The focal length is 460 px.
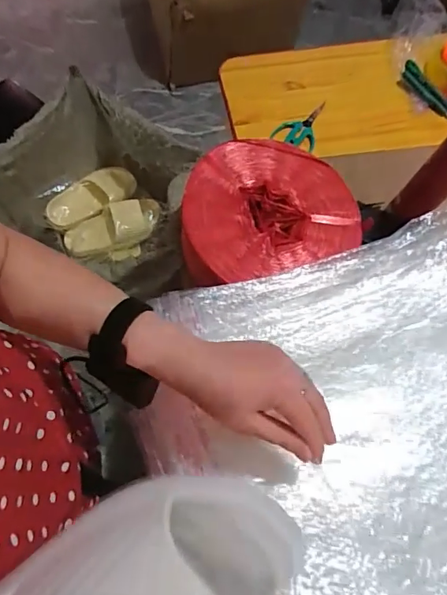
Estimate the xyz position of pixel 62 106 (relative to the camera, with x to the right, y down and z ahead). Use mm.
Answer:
(-360, -425, 964)

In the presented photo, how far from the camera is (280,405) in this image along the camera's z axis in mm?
372

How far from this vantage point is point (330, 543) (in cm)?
42.1

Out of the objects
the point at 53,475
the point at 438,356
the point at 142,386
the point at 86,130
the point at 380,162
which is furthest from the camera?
the point at 86,130

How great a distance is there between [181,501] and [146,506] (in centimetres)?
2.0

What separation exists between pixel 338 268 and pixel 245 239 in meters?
0.196

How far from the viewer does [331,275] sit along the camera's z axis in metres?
0.529

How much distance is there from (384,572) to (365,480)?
73 mm

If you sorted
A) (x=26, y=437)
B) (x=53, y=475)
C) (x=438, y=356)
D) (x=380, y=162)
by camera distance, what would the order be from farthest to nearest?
(x=380, y=162) → (x=438, y=356) → (x=53, y=475) → (x=26, y=437)

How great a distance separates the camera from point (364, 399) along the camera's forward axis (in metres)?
0.470

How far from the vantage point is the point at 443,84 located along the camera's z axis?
98.9 cm

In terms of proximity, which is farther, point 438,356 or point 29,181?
point 29,181

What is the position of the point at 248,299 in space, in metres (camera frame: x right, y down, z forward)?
(0.025, 0.001, 0.512)

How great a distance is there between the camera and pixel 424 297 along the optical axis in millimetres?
501

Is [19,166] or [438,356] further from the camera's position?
[19,166]

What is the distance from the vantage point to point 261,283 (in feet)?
1.700

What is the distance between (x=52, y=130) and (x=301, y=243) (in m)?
0.687

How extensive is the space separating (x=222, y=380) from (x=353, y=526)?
188 mm

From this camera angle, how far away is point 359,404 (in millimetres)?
466

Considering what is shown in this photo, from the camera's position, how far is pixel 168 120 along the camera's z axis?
5.842 ft

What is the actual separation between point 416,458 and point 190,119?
62.56 inches

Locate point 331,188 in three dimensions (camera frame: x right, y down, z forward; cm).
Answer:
(16.6, -17.3, 73.3)

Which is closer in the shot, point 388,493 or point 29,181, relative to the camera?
point 388,493
